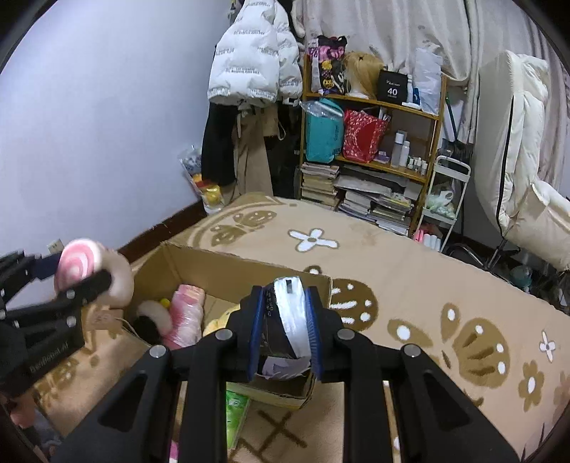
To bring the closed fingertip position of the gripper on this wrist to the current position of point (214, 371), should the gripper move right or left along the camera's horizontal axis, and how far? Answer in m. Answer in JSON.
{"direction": "left", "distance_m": 0.023}

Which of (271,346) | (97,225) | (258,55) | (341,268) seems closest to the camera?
(271,346)

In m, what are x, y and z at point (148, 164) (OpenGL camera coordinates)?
(-0.724, 0.386, -0.967)

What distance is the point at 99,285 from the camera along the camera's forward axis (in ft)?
0.394

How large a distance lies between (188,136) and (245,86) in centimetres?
56.8

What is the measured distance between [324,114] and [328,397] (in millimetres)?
1052

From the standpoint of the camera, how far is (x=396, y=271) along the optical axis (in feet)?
1.337

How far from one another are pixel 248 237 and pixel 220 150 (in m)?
0.735

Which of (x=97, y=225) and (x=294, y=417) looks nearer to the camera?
(x=294, y=417)

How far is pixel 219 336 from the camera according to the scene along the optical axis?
0.075m

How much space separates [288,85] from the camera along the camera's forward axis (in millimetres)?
838

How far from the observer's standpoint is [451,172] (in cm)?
76.0

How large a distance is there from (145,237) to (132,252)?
122 mm

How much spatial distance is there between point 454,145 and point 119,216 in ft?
5.561

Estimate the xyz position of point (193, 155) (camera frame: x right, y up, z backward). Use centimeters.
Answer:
(-50.9, 45.6, -109.9)

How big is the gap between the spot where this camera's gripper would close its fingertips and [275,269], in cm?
13.5

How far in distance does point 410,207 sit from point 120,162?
1515 millimetres

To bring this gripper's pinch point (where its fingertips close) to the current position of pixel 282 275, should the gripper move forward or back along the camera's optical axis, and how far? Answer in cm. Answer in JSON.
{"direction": "forward", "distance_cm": 13.7}

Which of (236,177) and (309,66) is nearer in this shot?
(309,66)

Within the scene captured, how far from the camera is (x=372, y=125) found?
2.913 ft

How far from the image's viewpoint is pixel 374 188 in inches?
42.39

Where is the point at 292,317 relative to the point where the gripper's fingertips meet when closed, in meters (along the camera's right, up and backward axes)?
(0.003, -0.006, 0.019)

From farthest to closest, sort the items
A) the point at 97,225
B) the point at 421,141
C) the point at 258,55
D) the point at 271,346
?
the point at 421,141
the point at 97,225
the point at 258,55
the point at 271,346

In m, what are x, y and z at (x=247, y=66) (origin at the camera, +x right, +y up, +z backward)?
(-0.146, 0.680, -0.677)

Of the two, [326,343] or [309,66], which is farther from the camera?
[309,66]

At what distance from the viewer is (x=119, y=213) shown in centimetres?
91.5

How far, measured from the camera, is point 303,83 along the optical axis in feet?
2.925
